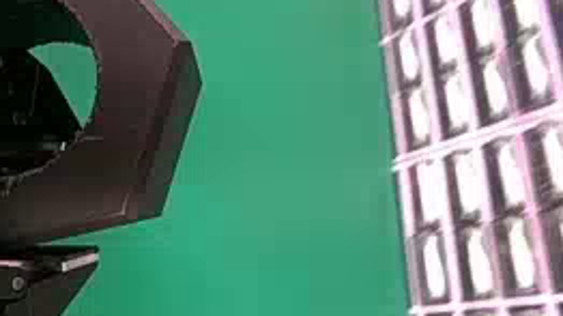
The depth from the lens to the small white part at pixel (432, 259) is 475 millimetres.
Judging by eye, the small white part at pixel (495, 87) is 465 millimetres from the camera.
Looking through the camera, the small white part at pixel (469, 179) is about 465 millimetres away.
